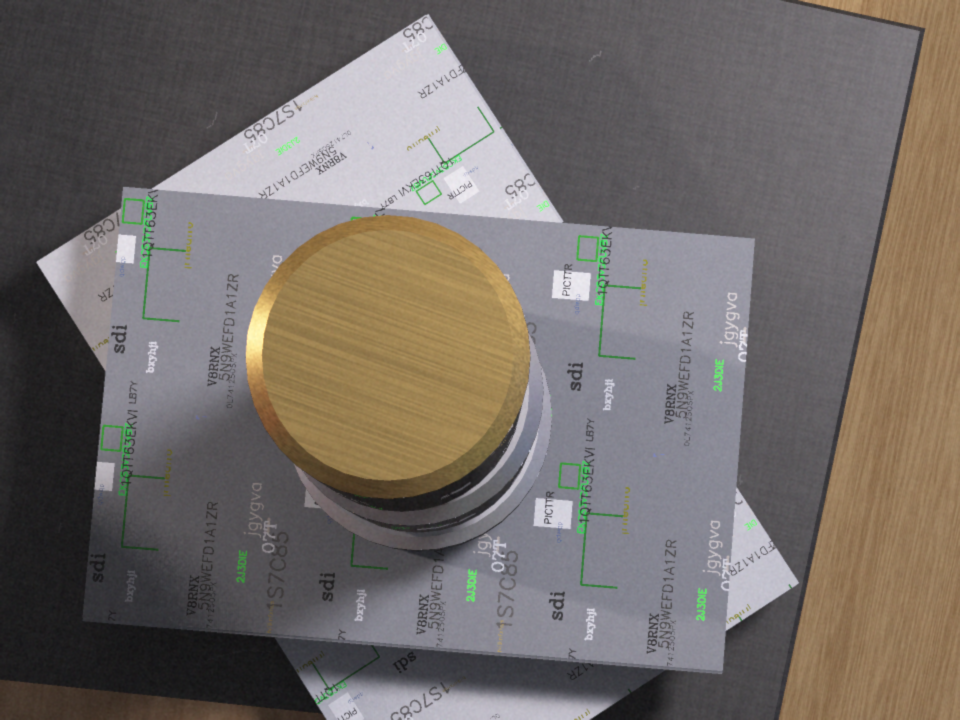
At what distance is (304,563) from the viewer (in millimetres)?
879

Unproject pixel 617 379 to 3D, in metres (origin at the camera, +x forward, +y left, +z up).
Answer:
(0.884, -0.045, -0.006)

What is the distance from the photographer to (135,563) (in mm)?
879

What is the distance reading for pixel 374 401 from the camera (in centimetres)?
61.5

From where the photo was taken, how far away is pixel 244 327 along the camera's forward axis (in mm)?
885

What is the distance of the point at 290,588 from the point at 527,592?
78 millimetres

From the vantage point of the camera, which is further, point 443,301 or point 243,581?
point 243,581

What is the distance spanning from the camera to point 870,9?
165.2cm

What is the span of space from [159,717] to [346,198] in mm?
192

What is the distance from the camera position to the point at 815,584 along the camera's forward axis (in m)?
1.62

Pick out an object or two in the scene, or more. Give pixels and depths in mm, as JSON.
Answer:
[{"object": "book", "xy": [517, 588], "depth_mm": 878}]

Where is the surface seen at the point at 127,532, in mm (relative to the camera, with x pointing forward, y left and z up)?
(879, 116, -57)

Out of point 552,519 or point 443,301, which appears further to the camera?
point 552,519

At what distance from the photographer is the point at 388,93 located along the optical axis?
0.92 metres

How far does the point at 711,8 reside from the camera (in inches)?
37.54

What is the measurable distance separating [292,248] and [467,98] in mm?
85

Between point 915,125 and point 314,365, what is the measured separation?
108.4 cm

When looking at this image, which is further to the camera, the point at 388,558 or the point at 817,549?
the point at 817,549
